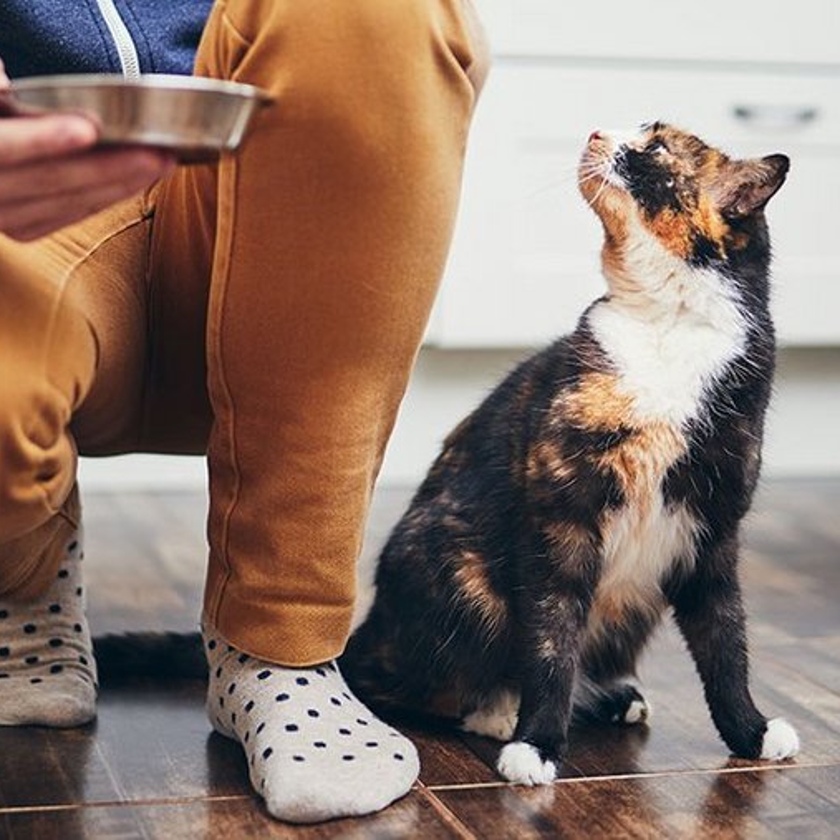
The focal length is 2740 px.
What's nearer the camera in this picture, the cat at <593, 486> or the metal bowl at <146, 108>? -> metal bowl
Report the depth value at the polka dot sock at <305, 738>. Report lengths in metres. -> 1.69
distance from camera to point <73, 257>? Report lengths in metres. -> 1.68
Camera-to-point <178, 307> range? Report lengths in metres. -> 1.78
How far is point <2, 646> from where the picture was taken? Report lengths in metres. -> 1.86
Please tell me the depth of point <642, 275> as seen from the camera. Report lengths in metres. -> 1.76
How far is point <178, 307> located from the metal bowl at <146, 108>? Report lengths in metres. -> 0.38
